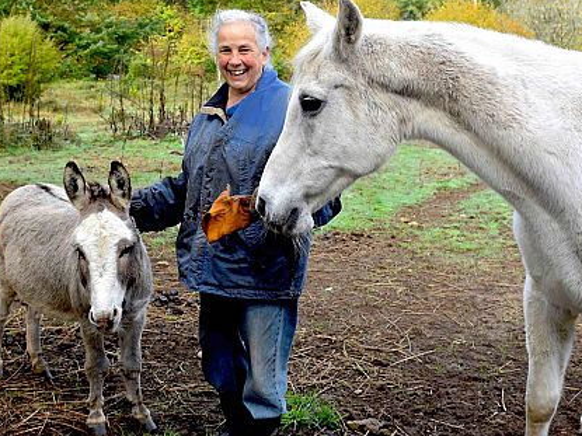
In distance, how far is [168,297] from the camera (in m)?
6.49

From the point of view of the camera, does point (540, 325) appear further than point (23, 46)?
No

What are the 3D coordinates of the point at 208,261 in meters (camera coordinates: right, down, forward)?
(-0.40, 0.21, 3.55)

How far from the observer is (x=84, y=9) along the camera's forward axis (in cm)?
3111

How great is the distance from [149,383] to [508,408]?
2298mm

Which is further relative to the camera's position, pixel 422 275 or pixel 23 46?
pixel 23 46

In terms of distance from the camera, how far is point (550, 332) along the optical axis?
3649 millimetres

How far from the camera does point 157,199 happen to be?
13.2 feet

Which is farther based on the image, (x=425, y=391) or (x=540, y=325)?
(x=425, y=391)

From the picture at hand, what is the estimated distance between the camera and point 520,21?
28.5 meters

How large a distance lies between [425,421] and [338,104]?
2395mm

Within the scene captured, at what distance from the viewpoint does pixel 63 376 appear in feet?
16.4

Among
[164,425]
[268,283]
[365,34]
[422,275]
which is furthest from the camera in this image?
[422,275]

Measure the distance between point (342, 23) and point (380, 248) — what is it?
612 centimetres

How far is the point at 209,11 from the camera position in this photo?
1418 inches

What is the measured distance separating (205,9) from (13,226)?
110ft

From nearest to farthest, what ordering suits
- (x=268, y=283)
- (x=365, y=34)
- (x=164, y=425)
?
(x=365, y=34) < (x=268, y=283) < (x=164, y=425)

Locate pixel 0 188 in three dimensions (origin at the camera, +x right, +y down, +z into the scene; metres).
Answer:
(-4.25, -0.43, 10.63)

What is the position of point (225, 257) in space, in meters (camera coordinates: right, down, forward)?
(-0.31, 0.19, 3.51)

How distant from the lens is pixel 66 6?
3037cm

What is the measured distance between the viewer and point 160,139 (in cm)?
1605

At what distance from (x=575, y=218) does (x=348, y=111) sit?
100 cm

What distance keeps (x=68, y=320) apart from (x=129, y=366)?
0.61 m
